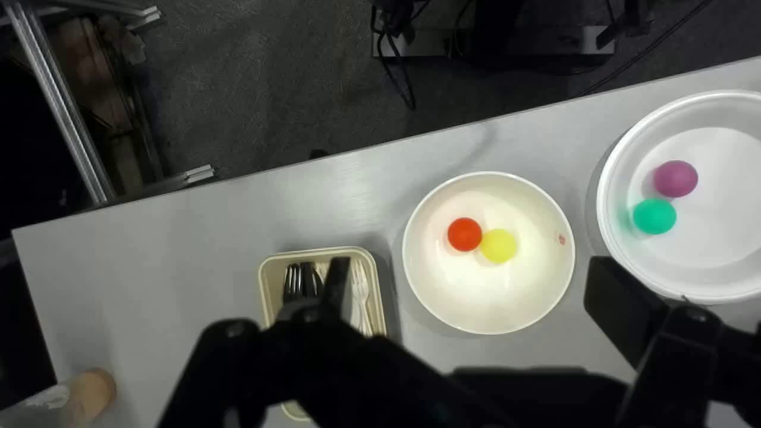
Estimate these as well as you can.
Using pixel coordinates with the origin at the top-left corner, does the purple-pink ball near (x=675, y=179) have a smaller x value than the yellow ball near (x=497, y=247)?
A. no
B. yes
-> A
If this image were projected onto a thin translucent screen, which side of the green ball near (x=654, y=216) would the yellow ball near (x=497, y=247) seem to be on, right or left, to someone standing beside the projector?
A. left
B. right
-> A
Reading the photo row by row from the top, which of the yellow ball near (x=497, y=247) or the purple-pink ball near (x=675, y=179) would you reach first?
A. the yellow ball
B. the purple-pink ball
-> B
